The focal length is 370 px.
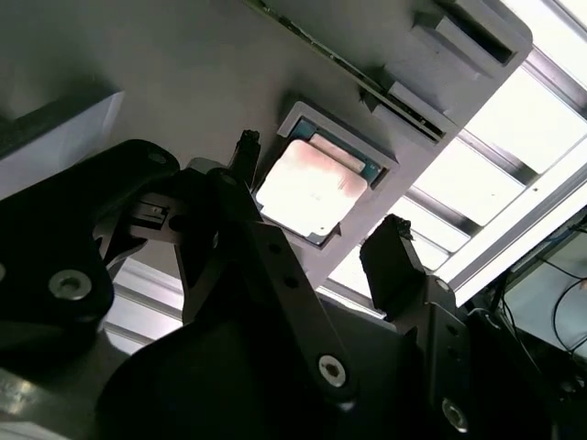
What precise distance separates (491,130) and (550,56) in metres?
0.04

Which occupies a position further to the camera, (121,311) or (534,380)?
(121,311)

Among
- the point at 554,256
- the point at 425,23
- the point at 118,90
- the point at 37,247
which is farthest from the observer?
the point at 554,256

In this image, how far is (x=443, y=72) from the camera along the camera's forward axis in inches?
6.18

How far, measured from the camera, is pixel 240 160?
132 mm

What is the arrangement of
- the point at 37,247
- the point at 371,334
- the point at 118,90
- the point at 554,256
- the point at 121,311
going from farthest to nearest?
the point at 554,256
the point at 121,311
the point at 118,90
the point at 371,334
the point at 37,247

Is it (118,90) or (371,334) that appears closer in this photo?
(371,334)

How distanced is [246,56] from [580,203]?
19.5 centimetres

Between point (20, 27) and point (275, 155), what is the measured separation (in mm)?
119

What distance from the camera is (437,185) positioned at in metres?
0.20

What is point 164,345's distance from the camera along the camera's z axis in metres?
0.06

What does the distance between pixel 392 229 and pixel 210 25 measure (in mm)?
111

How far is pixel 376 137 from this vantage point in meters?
0.17

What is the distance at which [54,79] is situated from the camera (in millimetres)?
162

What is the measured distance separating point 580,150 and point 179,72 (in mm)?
200

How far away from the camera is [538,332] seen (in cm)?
130.2

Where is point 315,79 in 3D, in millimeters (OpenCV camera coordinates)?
(11, -61, 160)

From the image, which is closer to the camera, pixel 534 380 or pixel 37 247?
pixel 37 247

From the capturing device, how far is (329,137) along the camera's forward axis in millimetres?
165

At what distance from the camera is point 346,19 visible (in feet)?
0.48

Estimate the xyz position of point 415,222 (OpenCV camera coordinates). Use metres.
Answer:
(0.071, 0.002, 0.209)

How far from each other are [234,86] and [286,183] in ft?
0.16

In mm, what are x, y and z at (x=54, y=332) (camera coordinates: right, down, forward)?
(-37, 18, 56)
